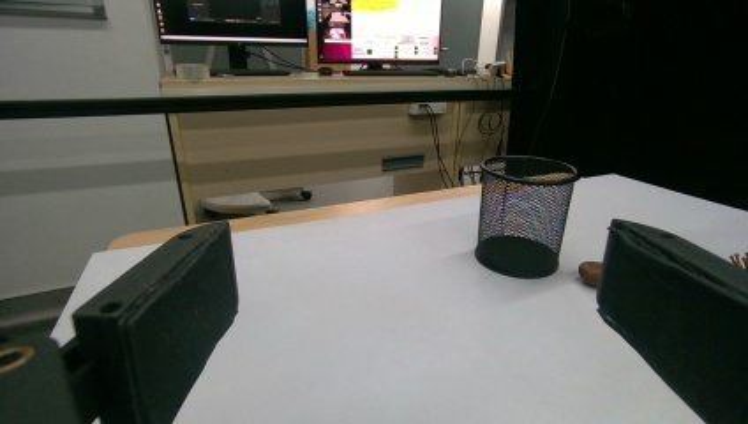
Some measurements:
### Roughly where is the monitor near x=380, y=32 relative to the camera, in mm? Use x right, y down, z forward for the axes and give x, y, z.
(33, -825, 1762)

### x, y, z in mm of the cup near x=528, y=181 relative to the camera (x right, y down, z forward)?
(131, -25, 322)

